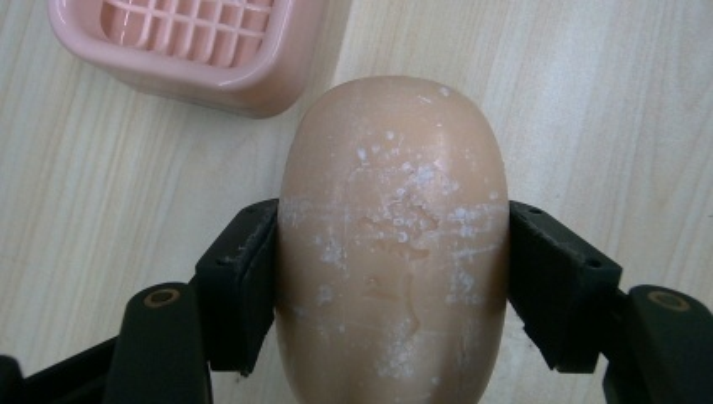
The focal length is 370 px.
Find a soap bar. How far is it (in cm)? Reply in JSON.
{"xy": [392, 214], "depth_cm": 7.4}
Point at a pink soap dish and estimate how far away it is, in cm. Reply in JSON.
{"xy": [214, 53], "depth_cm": 12.5}
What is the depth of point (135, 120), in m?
0.155
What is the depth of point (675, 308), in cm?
6.2
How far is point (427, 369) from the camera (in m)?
0.073
